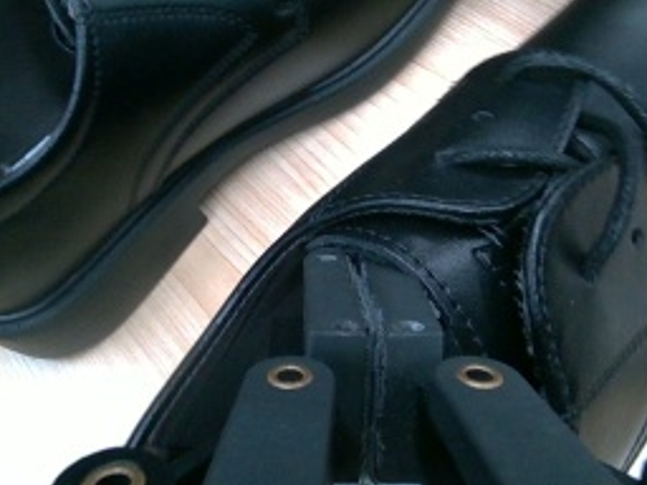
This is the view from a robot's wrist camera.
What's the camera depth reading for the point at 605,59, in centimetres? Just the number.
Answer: 11.2
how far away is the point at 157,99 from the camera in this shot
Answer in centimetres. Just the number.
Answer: 15.7
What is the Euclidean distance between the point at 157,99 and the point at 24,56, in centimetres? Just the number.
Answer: 7.3
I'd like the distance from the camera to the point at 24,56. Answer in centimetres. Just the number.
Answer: 19.3
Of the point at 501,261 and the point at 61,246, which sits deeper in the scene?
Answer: point at 61,246
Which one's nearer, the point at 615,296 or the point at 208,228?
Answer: point at 615,296
